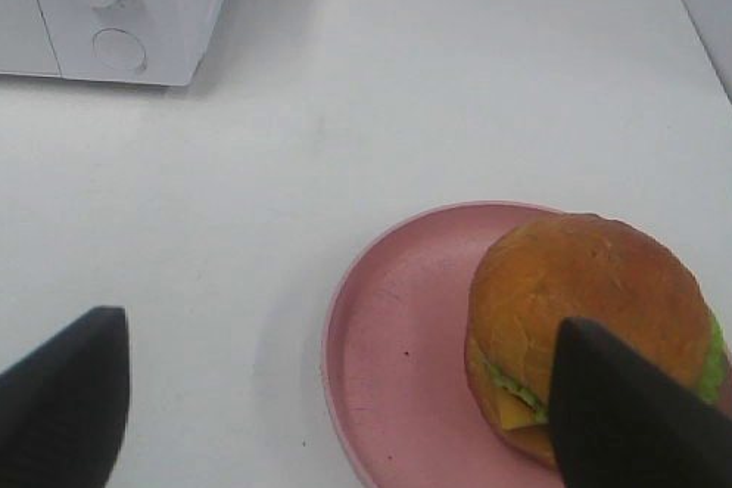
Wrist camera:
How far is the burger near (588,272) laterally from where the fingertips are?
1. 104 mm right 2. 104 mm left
1

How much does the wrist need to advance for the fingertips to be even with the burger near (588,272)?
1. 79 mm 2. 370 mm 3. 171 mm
3

